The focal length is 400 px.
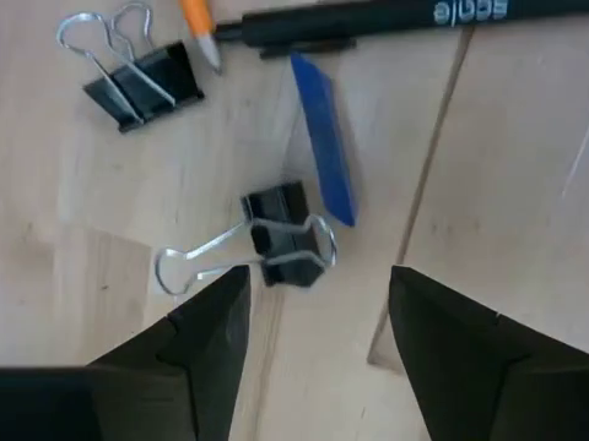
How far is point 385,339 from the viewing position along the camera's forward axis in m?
0.137

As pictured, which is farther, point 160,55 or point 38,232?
point 38,232

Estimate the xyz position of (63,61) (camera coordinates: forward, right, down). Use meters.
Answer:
(0.141, -0.083, -0.057)

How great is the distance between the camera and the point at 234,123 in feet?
0.436

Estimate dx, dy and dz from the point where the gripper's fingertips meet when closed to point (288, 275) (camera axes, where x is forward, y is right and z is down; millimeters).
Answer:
(25, -11, 0)

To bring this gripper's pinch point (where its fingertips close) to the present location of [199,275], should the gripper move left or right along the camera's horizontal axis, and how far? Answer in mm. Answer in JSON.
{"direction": "left", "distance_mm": 44}

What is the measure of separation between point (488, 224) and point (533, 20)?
58 millimetres

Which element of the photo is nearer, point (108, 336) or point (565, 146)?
point (565, 146)

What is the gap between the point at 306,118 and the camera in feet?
0.415

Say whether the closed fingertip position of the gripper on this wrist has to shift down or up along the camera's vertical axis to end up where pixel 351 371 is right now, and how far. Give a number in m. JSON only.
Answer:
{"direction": "down", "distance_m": 0.035}

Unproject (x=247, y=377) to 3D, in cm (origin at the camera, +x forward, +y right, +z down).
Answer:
(15.1, -1.8, 6.0)

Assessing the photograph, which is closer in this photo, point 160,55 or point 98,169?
point 160,55

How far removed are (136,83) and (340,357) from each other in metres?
0.115

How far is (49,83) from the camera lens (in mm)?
144

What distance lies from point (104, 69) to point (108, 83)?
1.7 cm

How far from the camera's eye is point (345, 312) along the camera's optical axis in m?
0.138

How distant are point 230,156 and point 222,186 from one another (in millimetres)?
11

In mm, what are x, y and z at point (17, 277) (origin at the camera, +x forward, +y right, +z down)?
(164, -116, 24)

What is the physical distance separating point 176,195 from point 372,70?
78mm

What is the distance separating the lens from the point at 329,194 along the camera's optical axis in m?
0.129

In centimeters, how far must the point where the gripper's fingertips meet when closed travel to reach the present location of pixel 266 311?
4.2

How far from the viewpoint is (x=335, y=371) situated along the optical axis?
143 mm

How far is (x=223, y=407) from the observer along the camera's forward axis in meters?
0.080

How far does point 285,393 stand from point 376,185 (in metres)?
0.084

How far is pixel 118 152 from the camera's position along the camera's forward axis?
0.144 meters
